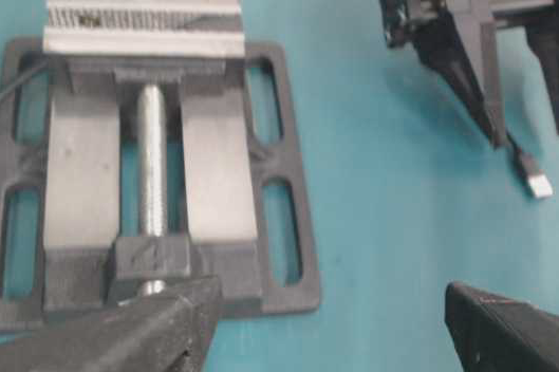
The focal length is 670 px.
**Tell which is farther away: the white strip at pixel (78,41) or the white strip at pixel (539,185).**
white strip at pixel (539,185)

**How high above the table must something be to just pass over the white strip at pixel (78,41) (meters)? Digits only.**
0.046

